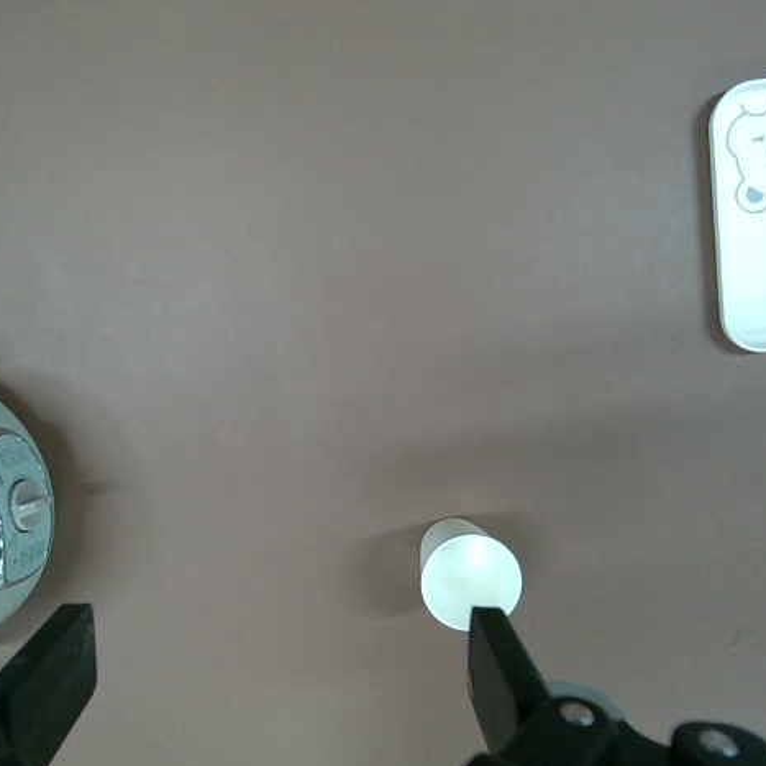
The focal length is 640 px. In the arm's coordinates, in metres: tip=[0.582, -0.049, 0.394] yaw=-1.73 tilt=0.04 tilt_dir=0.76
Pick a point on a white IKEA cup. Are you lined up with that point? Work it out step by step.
White IKEA cup: pixel (471, 569)
Going straight down, the gripper lands at: (325, 442)
Gap right in the image ≈ 0.112 m
Gap up in the image ≈ -0.090 m
Image right, in the arm's axes = (cos(yaw), sin(yaw)) = (cos(-1.73), sin(-1.73)) = (-0.159, -0.987)
Image up, in the arm's axes = (-sin(yaw), cos(yaw)) = (0.987, -0.159)
Move = gap right × image right + gap up × image up = 0.112 × (-0.159, -0.987) + (-0.090) × (0.987, -0.159) = (-0.107, -0.096) m
New position = tip + move = (0.582, -0.049) + (-0.107, -0.096) = (0.475, -0.145) m
Length of the move = √((-0.107)² + (-0.096)²) = 0.144 m
Lined up (within 0.02 m)? 0.144 ≥ 0.02, so no
